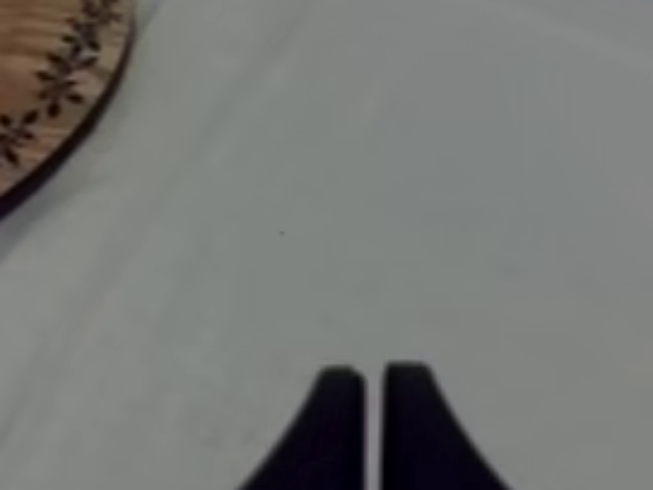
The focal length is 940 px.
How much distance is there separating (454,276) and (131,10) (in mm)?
191

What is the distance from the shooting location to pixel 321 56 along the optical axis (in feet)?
1.36

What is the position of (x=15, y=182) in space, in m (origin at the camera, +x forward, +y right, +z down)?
(0.331, -0.114, -0.022)

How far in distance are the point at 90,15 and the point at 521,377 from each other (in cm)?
24.0

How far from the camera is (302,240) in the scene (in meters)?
0.35

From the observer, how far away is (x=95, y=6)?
1.324 feet

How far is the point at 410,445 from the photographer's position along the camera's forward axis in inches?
3.76

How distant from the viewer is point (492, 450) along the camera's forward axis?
299 millimetres

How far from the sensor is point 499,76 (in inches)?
16.77

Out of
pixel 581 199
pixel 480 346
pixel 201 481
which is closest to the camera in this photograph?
pixel 201 481

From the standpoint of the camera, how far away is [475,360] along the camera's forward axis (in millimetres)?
324

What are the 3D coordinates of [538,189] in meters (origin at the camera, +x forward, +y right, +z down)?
(0.382, 0.088, -0.023)

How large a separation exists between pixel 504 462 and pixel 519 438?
0.01 metres

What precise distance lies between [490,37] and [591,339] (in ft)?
0.57

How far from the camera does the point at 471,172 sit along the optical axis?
0.38 meters

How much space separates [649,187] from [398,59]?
12.7 cm

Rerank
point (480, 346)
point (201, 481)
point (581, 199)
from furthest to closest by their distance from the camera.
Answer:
point (581, 199)
point (480, 346)
point (201, 481)

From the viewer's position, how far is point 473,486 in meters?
0.09

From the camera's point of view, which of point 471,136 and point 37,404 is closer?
point 37,404

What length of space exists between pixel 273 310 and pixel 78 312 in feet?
0.22

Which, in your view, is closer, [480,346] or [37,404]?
[37,404]

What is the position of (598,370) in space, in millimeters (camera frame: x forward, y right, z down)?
(328, 98, 46)

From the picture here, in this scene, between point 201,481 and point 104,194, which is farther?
point 104,194
